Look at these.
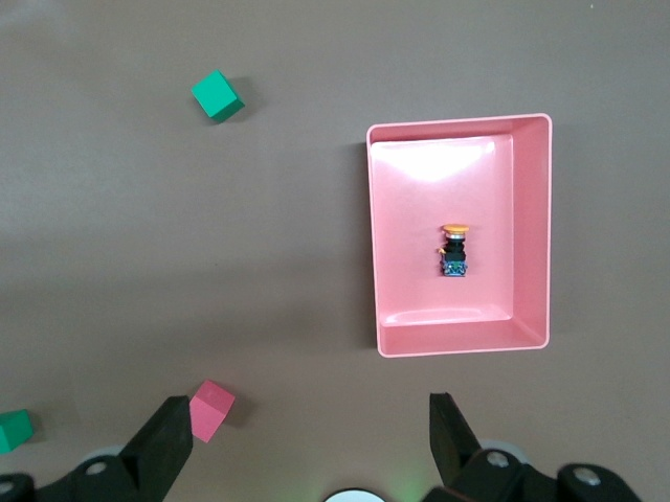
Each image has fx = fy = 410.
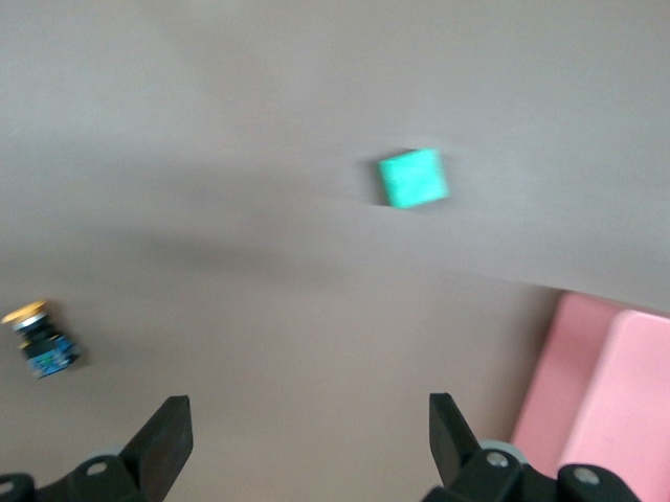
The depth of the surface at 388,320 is 47.1 cm.
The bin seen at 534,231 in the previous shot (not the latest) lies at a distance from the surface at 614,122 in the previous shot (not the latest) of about 21.7 cm.
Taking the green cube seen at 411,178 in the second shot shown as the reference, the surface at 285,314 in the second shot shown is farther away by 7.5 cm.
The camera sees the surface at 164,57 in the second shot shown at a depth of 41.1 cm.
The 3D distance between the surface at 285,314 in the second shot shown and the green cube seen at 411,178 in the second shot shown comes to 20.9 cm.
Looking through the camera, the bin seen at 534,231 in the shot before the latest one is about 58.6 cm away.
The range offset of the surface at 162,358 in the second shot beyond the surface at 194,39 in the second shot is 6.6 cm.
